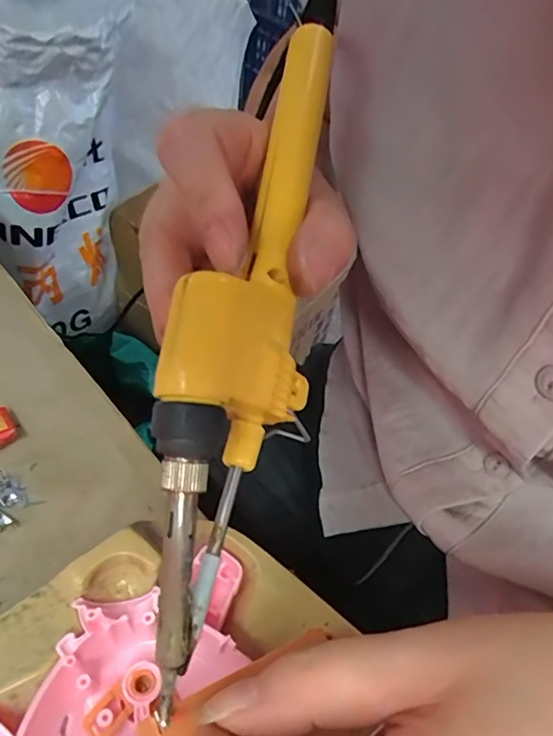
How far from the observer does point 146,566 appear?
17.9 cm

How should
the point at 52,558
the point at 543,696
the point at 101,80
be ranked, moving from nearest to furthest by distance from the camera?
the point at 543,696, the point at 52,558, the point at 101,80

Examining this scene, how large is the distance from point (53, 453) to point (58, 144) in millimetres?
504

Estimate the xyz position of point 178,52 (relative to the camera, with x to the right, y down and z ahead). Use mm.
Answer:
(-173, -549, 957)

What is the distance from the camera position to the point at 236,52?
3.312 ft

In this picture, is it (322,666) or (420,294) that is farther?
(420,294)

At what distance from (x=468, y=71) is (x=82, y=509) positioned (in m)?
0.247

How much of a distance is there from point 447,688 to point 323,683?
28 millimetres

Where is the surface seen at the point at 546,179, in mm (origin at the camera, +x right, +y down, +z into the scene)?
(86, -60, 175)

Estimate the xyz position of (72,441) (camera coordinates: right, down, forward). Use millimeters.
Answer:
(-110, 40, 275)

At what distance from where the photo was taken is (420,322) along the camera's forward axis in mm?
207

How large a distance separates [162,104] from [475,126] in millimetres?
899

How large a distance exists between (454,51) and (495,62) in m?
0.019

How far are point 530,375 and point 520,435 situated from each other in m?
0.021

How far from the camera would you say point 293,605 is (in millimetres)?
197

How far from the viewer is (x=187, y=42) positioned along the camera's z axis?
96.3 centimetres

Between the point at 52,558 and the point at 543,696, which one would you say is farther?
the point at 52,558

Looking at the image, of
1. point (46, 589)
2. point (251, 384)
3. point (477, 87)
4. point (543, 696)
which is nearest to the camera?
point (543, 696)

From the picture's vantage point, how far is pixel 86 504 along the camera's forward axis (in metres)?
0.248

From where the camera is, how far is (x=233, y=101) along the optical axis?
3.557ft

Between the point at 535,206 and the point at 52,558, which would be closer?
the point at 535,206

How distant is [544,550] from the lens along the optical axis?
0.705ft

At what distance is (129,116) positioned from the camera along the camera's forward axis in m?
0.895
